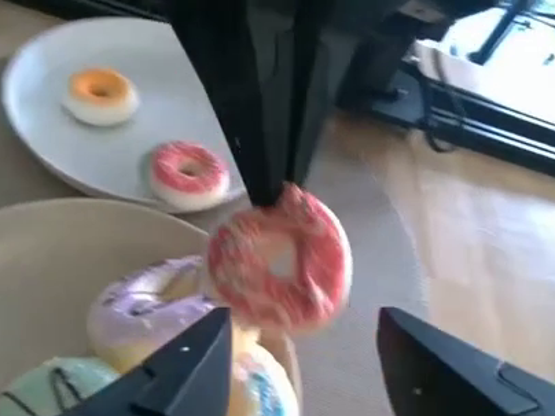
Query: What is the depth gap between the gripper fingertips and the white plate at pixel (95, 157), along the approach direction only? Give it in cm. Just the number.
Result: 20.4
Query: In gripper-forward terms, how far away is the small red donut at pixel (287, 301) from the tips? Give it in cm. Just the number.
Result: 2.7
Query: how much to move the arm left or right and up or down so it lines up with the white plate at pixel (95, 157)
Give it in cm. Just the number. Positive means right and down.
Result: -12.8, -0.9
